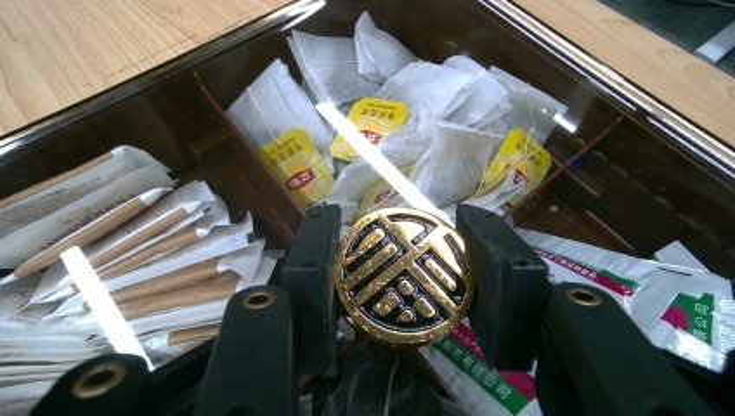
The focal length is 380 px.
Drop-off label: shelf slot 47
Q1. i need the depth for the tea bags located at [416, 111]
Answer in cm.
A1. The depth is 15.0 cm.

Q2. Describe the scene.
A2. A dark, divided box with a shiny clear lid sits on a light wood-grain surface. Its compartments hold tea bags with yellow tags, slim paper packets and printed sachets. Black gripper fingers are closed around a round knob in front.

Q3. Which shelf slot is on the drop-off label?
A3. The label says shelf slot 47.

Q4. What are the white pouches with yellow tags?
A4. They are tea bags.

